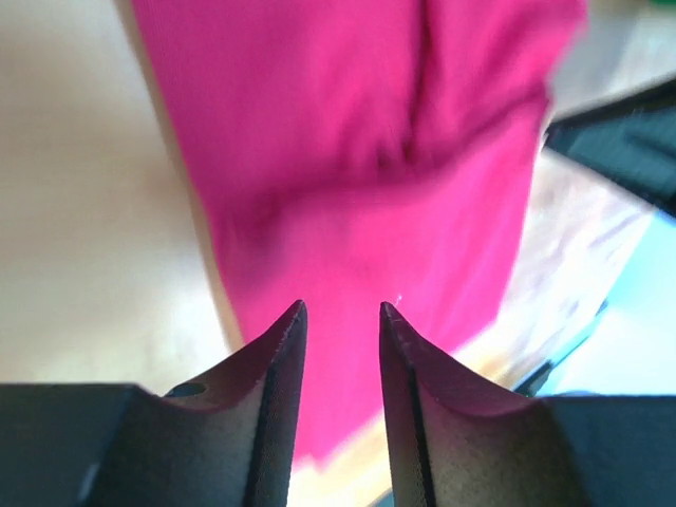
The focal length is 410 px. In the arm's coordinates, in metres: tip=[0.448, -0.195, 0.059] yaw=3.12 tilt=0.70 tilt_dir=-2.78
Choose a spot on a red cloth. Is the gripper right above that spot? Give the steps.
Red cloth: pixel (357, 136)
Where the gripper would land: (292, 268)
Offset right in the picture ≈ 0.032 m
Offset up in the picture ≈ 0.050 m
Picture right, in the arm's axes = (cos(yaw), sin(yaw)) = (cos(3.12), sin(3.12)) = (-1.000, 0.022)
Picture up, in the arm's axes = (-sin(yaw), cos(yaw)) = (-0.022, -1.000)
Move = offset right · picture right + offset up · picture up = 0.032 · (-1.000, 0.022) + 0.050 · (-0.022, -1.000) = (-0.033, -0.049) m
New position = tip + move = (0.448, -0.195) + (-0.033, -0.049) = (0.415, -0.244) m
Distance to move = √((-0.033)² + (-0.049)²) = 0.059 m
Lined up (within 0.02 m)? 0.059 ≥ 0.02, so no
